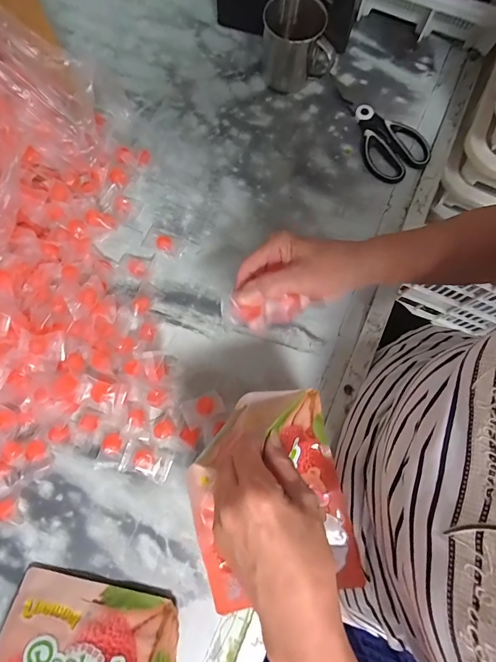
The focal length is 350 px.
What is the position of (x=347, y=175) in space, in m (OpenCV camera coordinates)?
(0.138, -0.216, 0.484)

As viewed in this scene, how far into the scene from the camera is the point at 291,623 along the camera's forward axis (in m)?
0.211

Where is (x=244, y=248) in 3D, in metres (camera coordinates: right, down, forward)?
(-0.005, -0.110, 0.461)

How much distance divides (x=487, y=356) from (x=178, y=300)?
32.3 centimetres

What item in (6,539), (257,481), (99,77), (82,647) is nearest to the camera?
(257,481)

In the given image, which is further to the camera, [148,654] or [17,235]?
[17,235]

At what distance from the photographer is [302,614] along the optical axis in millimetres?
211

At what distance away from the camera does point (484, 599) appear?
0.637ft

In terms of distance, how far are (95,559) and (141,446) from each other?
12.2cm

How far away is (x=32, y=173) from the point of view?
16.65 inches

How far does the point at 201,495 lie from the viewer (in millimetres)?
278

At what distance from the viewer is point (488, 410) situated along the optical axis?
0.234m

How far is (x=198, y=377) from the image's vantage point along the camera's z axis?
0.418 meters

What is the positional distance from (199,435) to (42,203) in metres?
0.336

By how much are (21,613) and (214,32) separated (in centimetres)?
78.3

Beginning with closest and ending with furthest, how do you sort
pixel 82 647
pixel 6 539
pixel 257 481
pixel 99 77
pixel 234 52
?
pixel 257 481, pixel 82 647, pixel 6 539, pixel 99 77, pixel 234 52

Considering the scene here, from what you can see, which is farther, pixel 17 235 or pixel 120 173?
pixel 120 173

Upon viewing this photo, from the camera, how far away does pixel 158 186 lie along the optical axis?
0.475m

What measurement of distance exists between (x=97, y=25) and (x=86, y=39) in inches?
1.30

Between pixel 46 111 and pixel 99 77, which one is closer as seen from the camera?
pixel 46 111

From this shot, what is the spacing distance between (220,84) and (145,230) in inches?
10.19

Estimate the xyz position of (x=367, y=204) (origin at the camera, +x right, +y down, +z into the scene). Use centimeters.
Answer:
(16.1, -17.2, 47.5)

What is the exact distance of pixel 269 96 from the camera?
1.680 feet
